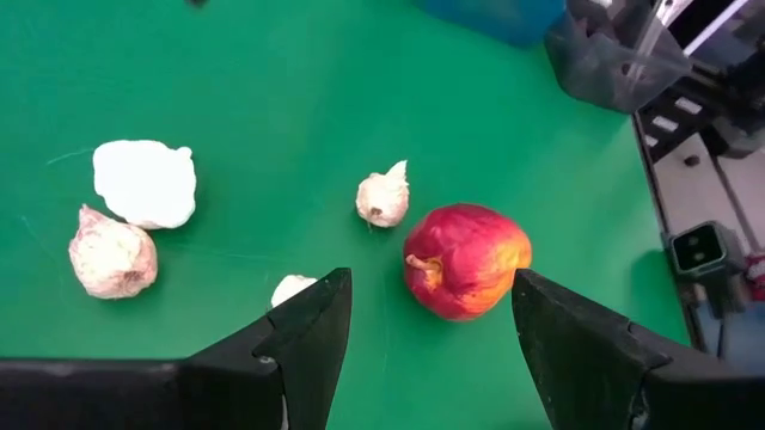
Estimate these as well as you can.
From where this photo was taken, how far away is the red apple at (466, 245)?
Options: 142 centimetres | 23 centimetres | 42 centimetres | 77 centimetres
23 centimetres

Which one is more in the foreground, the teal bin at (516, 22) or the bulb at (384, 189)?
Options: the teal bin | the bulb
the bulb

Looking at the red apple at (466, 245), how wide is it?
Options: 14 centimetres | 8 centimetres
8 centimetres

